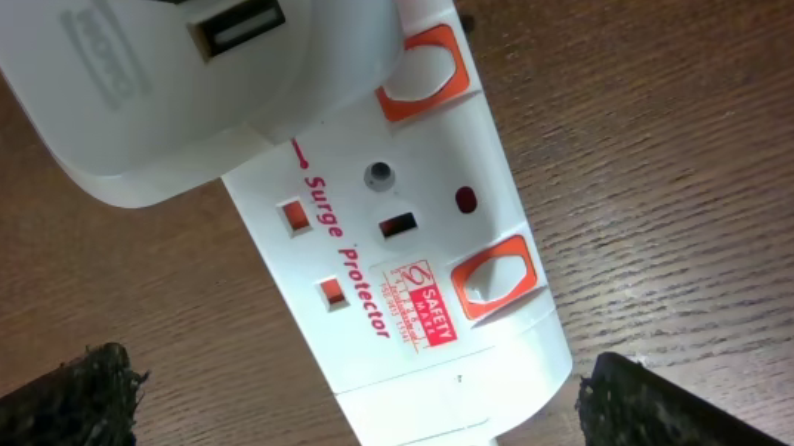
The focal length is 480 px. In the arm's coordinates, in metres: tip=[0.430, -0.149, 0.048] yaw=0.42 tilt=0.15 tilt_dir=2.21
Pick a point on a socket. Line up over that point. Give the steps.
Socket: pixel (398, 228)
Going straight down, the gripper lands at: (367, 302)
Offset right in the image ≈ 0.008 m
Offset up in the image ≈ 0.020 m
Image right, in the arm's axes = (cos(yaw), sin(yaw)) = (cos(0.42), sin(0.42)) = (0.913, 0.408)
Image up, in the arm's axes = (-sin(yaw), cos(yaw)) = (-0.408, 0.913)
Move = offset right × image right + offset up × image up = 0.008 × (0.913, 0.408) + 0.020 × (-0.408, 0.913) = (-0.001, 0.022) m
Goal = tip + move = (0.430, -0.149) + (-0.001, 0.022) = (0.429, -0.127) m
Distance to move = √((-0.001)² + 0.022²) = 0.022 m
Lined up before the move (within 0.02 m)? 0.022 ≥ 0.02, so no
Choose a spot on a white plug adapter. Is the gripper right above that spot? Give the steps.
White plug adapter: pixel (148, 52)
Going straight down, the gripper lands at: (367, 302)
Offset right in the image ≈ -0.032 m
Offset up in the image ≈ 0.060 m
Image right, in the arm's axes = (cos(yaw), sin(yaw)) = (cos(0.42), sin(0.42)) = (0.913, 0.408)
Image up, in the arm's axes = (-sin(yaw), cos(yaw)) = (-0.408, 0.913)
Move = offset right × image right + offset up × image up = -0.032 × (0.913, 0.408) + 0.060 × (-0.408, 0.913) = (-0.054, 0.042) m
Goal = tip + move = (0.430, -0.149) + (-0.054, 0.042) = (0.376, -0.107) m
Distance to move = √((-0.054)² + 0.042²) = 0.068 m
Lined up (within 0.02 m)? 0.068 ≥ 0.02, so no
